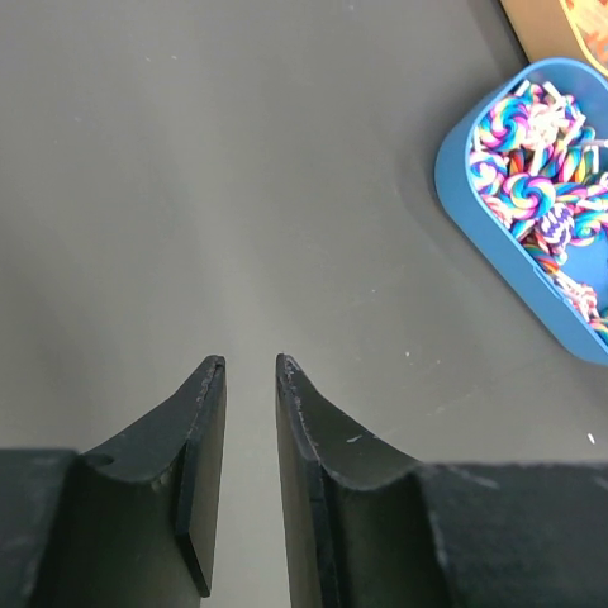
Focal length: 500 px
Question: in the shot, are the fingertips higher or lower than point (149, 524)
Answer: higher

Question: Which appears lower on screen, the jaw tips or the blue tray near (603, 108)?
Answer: the jaw tips

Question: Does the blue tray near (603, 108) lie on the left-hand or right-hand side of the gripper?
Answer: right

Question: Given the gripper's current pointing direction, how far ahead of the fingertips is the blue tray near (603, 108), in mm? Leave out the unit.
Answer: 187

